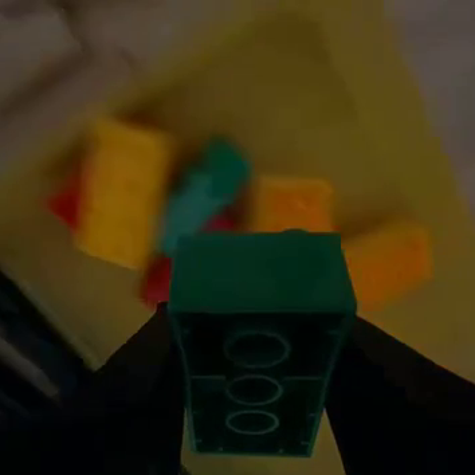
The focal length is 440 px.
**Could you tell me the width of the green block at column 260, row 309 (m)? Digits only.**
0.031

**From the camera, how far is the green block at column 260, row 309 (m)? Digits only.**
0.077

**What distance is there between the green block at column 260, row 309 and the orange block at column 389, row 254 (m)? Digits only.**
0.185

